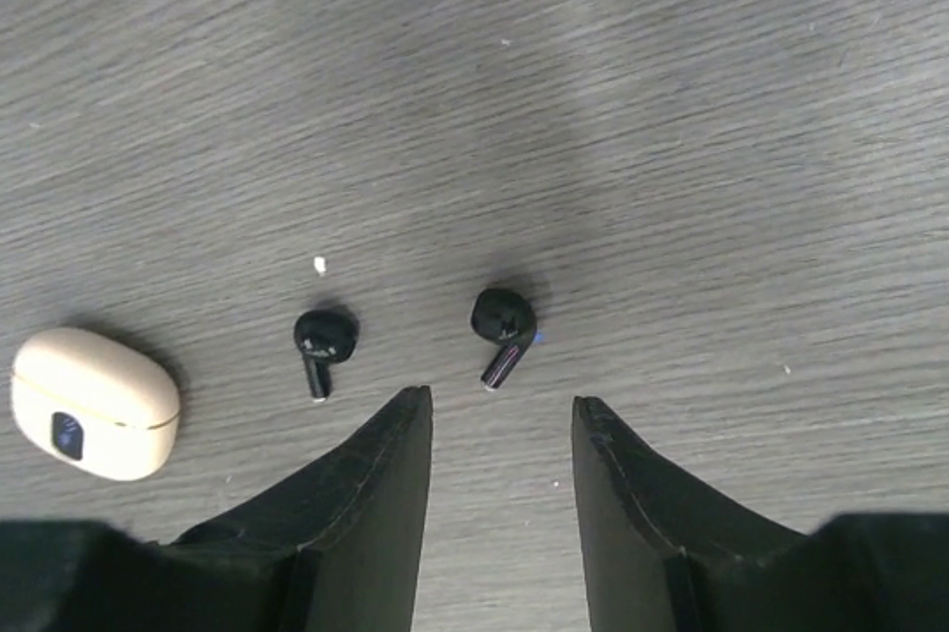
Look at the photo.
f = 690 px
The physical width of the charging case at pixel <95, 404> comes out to 2 in.
